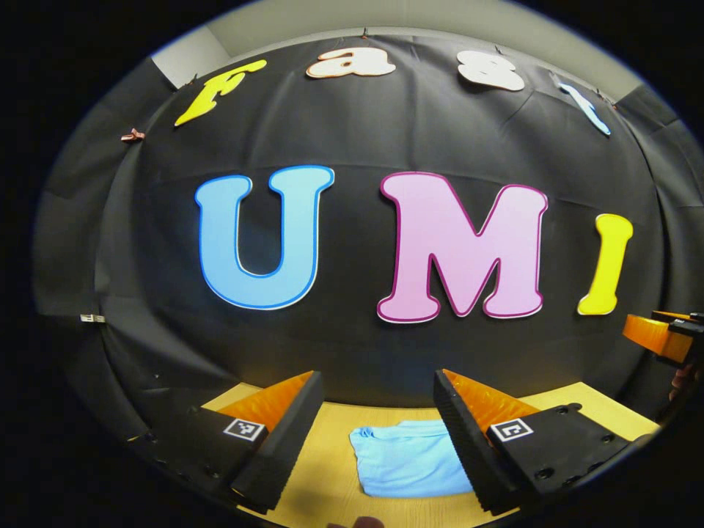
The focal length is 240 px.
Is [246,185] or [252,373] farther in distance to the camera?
[252,373]

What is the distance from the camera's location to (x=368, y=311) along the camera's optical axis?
429 mm

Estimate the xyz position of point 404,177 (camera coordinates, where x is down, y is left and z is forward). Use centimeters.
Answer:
(-18.4, -9.4, 40.4)

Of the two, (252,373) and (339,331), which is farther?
(252,373)

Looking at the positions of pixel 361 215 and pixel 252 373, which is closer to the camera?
pixel 361 215

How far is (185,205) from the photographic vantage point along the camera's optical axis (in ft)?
1.507

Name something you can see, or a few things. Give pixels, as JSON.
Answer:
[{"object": "table", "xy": [336, 477]}]

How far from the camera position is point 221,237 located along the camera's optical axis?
0.450 metres

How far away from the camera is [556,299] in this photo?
36.2 cm

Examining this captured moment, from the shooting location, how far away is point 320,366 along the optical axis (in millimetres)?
479

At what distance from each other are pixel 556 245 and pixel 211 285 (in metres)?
0.772

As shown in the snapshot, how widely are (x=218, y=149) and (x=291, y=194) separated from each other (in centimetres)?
27.7

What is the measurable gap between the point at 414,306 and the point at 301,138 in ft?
1.488

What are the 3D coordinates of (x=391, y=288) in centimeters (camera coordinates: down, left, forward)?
(5.0, -7.2, 41.6)

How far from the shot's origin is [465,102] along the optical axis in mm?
387

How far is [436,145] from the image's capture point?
39.8cm

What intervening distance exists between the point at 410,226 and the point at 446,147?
21.3 cm

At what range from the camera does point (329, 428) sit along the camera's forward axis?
0.433 meters
